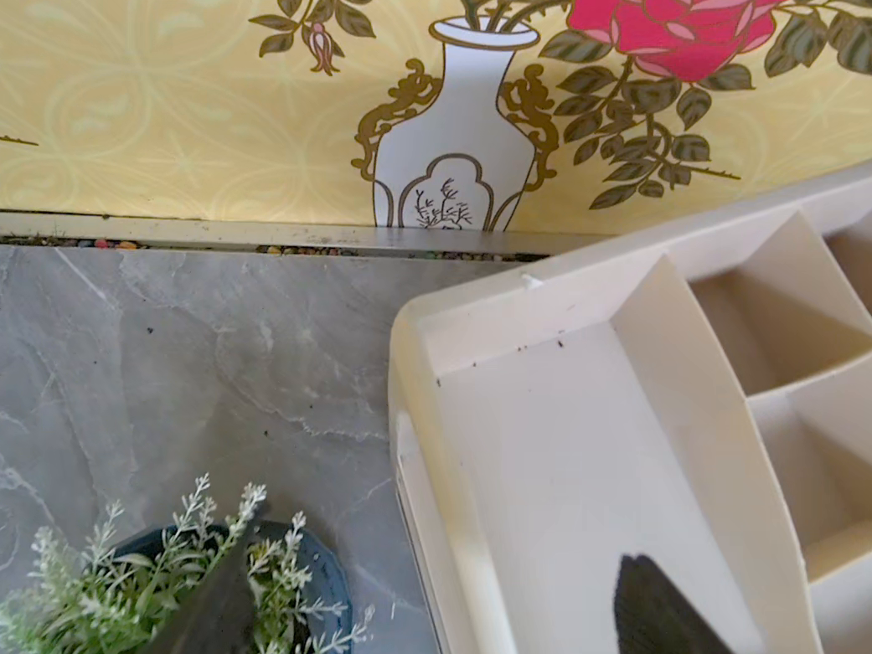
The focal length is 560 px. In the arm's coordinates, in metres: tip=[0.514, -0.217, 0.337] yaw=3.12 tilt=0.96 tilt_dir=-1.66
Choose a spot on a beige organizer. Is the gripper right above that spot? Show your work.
Beige organizer: at (776, 393)
Going straight down, the gripper lands at: (384, 585)
Error right in the image ~ 0.107 m
Error up in the image ~ 0.046 m
Image right, in the arm's axes = (cos(yaw), sin(yaw)) = (cos(3.12), sin(3.12)) = (-1.000, 0.022)
Image up, in the arm's axes = (-sin(yaw), cos(yaw)) = (-0.022, -1.000)
Move = error right * image right + error up * image up = 0.107 * (-1.000, 0.022) + 0.046 * (-0.022, -1.000) = (-0.108, -0.044) m
Target = tip + move = (0.514, -0.217) + (-0.108, -0.044) = (0.406, -0.261) m
Distance to move = sqrt((-0.108)**2 + (-0.044)**2) = 0.117 m
Lined up (within 0.02 m)? 0.117 >= 0.02, so no
